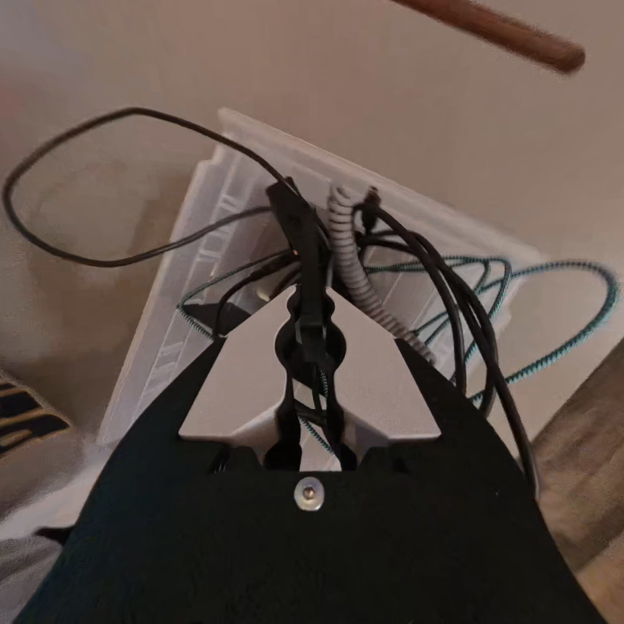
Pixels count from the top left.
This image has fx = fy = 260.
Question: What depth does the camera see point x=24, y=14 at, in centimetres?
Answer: 30.1

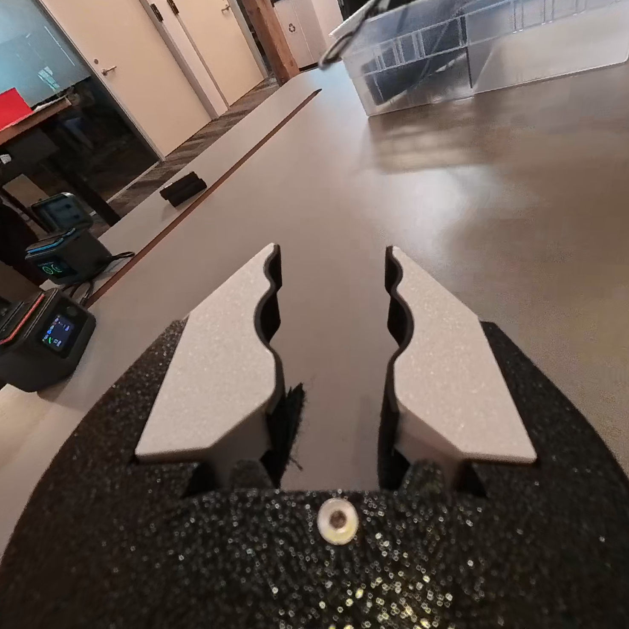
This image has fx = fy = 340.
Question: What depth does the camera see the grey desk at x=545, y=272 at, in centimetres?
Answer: 18.2

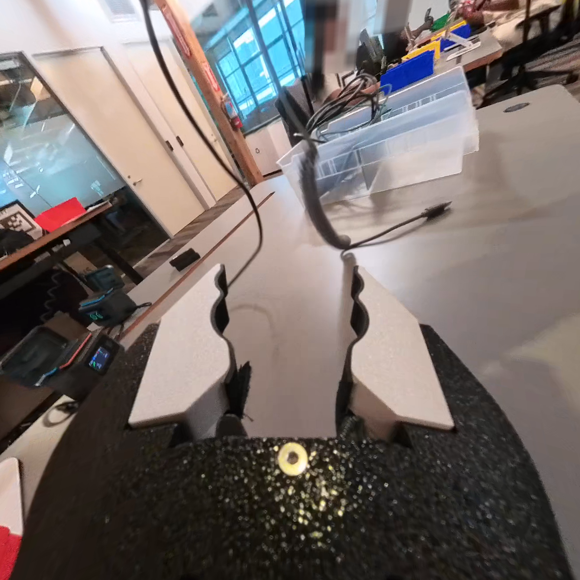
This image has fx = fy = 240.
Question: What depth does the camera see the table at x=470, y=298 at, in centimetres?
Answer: 19.6

